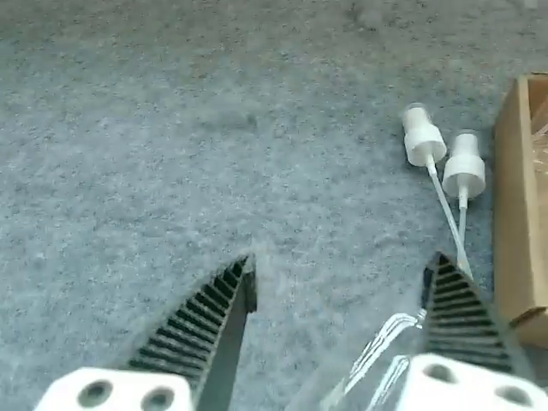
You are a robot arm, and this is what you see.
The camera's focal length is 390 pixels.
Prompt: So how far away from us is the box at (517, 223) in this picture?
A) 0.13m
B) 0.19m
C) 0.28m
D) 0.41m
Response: B) 0.19m

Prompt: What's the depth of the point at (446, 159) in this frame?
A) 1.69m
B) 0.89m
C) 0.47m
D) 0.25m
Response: D) 0.25m

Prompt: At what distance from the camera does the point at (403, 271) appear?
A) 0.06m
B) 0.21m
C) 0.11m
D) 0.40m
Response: B) 0.21m

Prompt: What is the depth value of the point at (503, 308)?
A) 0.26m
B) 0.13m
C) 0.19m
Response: C) 0.19m

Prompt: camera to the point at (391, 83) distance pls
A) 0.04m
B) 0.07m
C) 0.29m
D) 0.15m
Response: C) 0.29m

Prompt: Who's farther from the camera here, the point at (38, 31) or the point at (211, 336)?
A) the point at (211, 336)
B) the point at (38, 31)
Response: B) the point at (38, 31)

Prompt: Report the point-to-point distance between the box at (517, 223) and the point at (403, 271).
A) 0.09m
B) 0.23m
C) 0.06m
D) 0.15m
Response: C) 0.06m

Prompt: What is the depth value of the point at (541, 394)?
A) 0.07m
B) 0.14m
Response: A) 0.07m

